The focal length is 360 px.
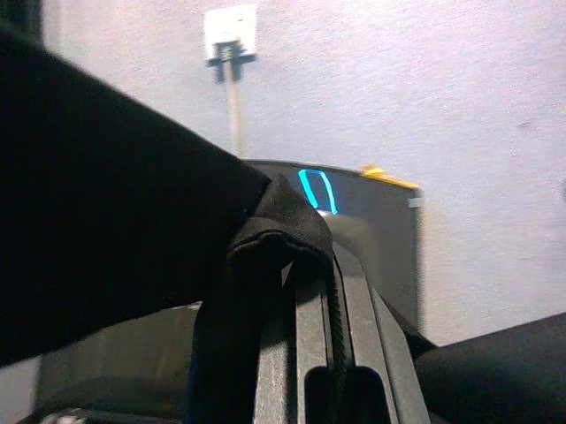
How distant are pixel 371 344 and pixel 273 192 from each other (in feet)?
0.150

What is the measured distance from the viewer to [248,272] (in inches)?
3.11

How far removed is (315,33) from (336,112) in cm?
13.1

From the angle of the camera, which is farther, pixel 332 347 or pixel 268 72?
pixel 268 72

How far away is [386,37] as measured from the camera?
524 mm

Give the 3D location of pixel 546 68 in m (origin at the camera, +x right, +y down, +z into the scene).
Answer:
(0.339, -0.180, 0.460)

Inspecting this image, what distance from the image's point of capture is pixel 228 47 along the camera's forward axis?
1.959 ft

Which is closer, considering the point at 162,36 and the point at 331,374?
the point at 331,374

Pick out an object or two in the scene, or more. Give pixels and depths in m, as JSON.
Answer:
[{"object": "socket", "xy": [228, 30], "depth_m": 0.597}]

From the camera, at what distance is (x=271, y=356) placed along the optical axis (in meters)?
0.068

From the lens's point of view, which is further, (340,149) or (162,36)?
(162,36)

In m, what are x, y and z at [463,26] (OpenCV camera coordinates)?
(0.249, -0.252, 0.492)

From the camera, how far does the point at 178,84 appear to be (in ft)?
2.042

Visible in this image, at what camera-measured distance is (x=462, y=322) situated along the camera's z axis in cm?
47.8

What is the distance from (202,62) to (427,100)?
1.214ft

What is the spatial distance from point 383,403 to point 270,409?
0.020 metres

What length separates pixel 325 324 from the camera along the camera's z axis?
72 millimetres

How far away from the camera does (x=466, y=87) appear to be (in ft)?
1.609
